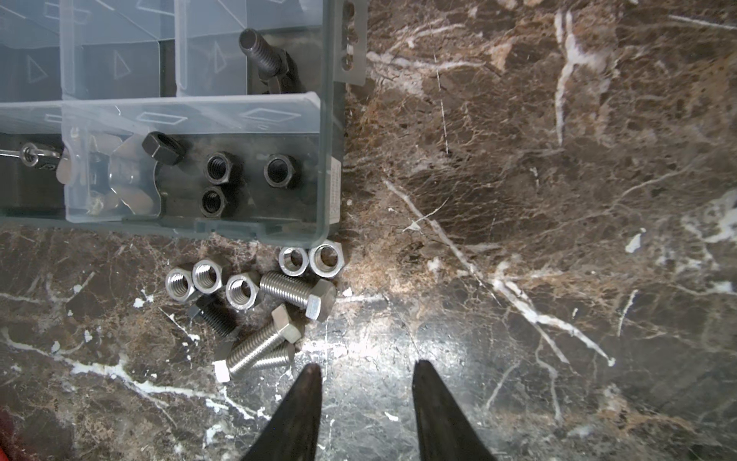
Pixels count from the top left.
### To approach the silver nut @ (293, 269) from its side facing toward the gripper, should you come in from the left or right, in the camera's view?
Right

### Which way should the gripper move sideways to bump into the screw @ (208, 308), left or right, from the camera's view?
Left

